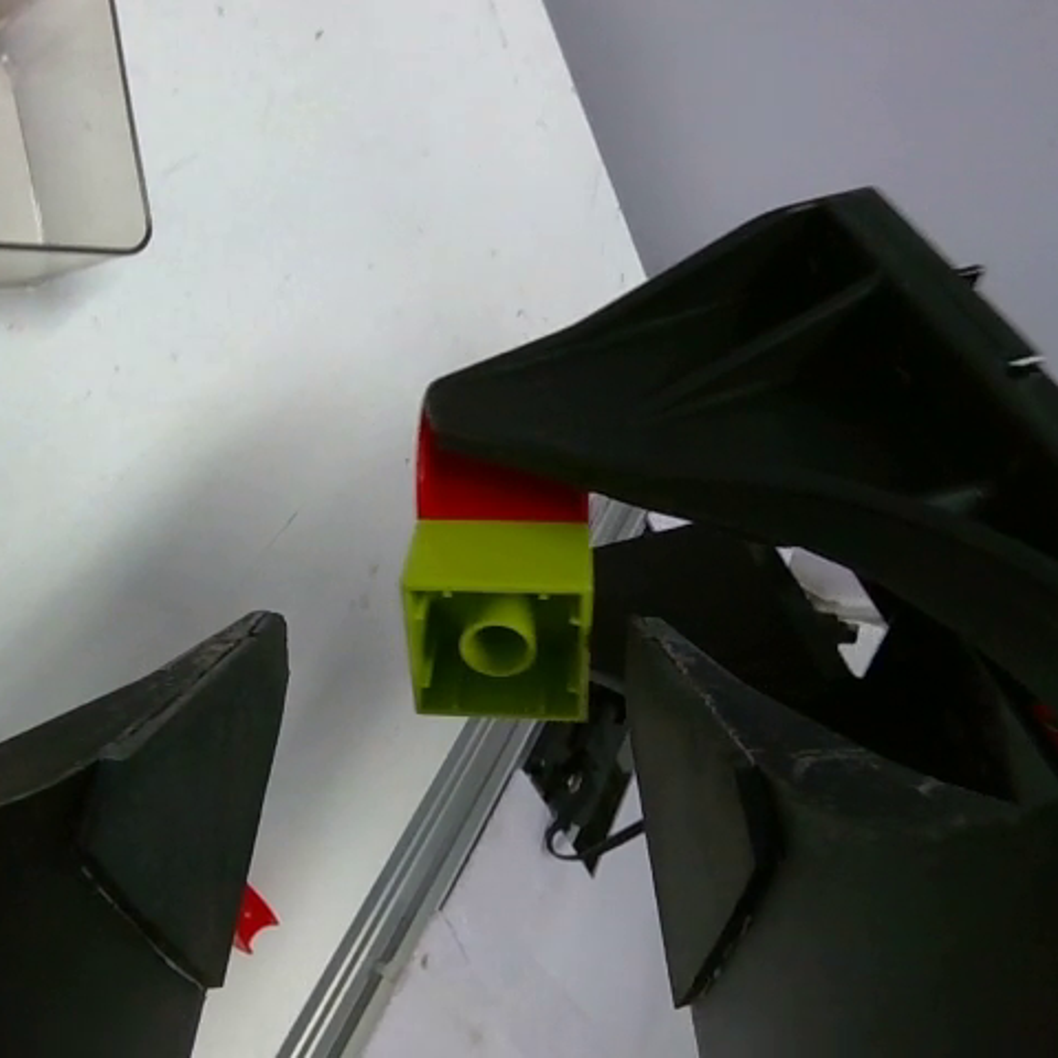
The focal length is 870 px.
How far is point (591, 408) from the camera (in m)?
0.150
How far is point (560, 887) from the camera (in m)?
0.519
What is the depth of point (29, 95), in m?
0.268
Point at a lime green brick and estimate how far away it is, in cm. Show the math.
Location: (497, 594)
Edge pixels: (494, 716), (498, 524)
Size in pixels = sqrt((498 - 494)**2 + (716 - 524)**2) = 192 px
Real size ~ 3.6 cm
Distance from the camera = focal length * real size / size in pixels = 870 * 3.6 / 192 = 16.3 cm
